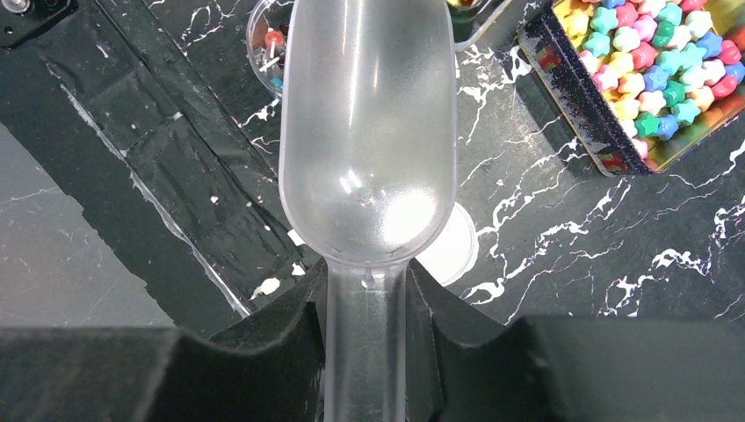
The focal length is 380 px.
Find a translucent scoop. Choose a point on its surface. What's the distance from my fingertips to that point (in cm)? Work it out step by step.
Where the fingertips would meet: pixel (368, 263), depth ≈ 14.9 cm
Translucent scoop: pixel (368, 107), depth ≈ 11.9 cm
Ahead = object depth − fingertip depth = 11.9 − 14.9 = -3.0 cm
Right of the fingertips ≈ 0.0 cm
Down from the fingertips ≈ -5.3 cm
Distance = √(ahead² + right² + down²) = √((-3.0)² + 0.0² + (-5.3)²) = 6.1 cm
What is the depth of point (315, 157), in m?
0.120
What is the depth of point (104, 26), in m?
0.317
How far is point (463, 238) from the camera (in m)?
0.354
